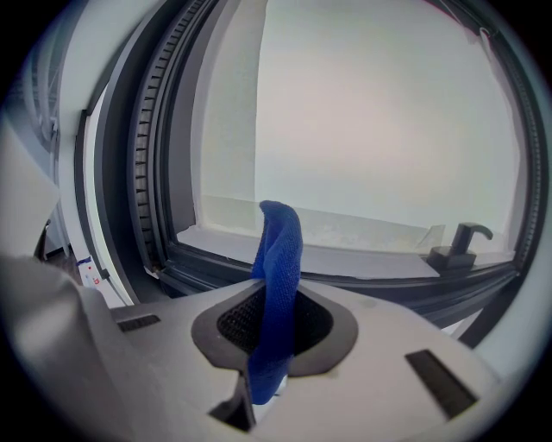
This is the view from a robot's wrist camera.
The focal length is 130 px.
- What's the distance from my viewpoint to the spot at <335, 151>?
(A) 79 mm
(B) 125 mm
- (B)
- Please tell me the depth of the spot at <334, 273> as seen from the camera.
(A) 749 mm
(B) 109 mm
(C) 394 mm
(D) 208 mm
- (B)
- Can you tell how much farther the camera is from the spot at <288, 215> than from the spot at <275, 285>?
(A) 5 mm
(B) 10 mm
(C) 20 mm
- (C)
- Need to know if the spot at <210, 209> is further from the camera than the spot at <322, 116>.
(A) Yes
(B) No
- (A)
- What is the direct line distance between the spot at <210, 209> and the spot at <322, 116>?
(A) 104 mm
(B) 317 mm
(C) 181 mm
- (C)
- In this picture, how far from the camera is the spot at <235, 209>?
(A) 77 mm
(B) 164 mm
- (B)
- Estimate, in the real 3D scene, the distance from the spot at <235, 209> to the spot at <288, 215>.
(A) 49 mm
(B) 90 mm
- (B)
